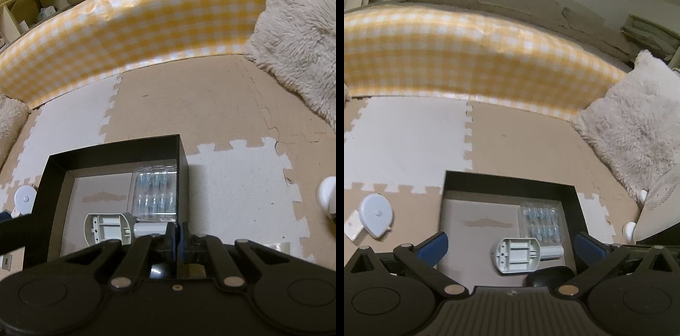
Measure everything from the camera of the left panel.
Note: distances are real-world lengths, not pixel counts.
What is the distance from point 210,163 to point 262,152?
7.8 cm

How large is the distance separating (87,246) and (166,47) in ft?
1.470

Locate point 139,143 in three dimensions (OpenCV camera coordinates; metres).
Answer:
(-0.033, -0.028, 0.222)

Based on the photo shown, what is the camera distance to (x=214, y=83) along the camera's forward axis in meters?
0.347

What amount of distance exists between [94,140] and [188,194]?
8.40 inches

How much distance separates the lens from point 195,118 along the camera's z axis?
1.015 ft

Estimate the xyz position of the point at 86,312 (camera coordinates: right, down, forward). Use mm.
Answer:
(-22, 37, 36)

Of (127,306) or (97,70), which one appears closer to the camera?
(127,306)

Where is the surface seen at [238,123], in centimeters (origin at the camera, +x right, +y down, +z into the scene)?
(11.0, -7.1, 28.4)

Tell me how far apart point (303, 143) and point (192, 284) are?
0.282 meters

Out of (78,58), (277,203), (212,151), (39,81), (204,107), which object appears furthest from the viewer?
(39,81)

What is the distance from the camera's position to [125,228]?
21.2 centimetres

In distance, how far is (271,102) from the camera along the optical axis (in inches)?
11.49

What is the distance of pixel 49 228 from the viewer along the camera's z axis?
0.756 feet

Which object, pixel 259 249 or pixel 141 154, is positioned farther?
pixel 141 154

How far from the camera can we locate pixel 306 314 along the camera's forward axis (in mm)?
29

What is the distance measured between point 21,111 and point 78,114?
289mm

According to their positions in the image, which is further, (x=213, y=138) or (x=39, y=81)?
(x=39, y=81)

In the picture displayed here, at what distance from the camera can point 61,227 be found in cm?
25.3

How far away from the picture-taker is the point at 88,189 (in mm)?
283

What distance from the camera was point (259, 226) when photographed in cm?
20.0

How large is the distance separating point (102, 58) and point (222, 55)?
0.983ft

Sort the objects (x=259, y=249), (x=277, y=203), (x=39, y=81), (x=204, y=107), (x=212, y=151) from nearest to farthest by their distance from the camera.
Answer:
(x=259, y=249) → (x=277, y=203) → (x=212, y=151) → (x=204, y=107) → (x=39, y=81)
